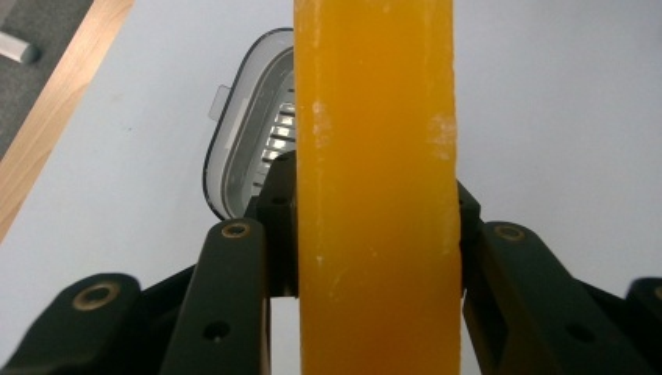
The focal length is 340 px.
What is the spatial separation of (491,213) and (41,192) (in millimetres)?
334

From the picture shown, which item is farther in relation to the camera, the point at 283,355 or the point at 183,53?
the point at 183,53

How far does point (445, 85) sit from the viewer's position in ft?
0.24

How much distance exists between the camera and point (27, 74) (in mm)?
1083

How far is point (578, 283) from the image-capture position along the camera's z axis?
0.200 feet

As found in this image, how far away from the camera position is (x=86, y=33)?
12.25 inches

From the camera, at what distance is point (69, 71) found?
1.004 feet

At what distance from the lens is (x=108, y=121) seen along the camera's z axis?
0.27 m

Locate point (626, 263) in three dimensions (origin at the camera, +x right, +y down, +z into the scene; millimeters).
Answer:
(180, 46, 205)

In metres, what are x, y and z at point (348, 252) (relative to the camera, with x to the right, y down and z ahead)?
(0.004, 0.014, 0.073)

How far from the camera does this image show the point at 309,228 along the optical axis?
74mm

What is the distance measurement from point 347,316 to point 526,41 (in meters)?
0.25

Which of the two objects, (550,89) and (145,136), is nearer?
(550,89)

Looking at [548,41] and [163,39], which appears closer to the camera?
[548,41]

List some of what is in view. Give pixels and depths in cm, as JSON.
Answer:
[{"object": "small grey oval soap dish", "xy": [242, 144], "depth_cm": 21.0}, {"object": "orange soap bar", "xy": [375, 188], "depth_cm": 7.3}]

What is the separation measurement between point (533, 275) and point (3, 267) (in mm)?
347

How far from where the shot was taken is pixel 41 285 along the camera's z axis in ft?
0.82

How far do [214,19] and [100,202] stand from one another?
17.0 centimetres
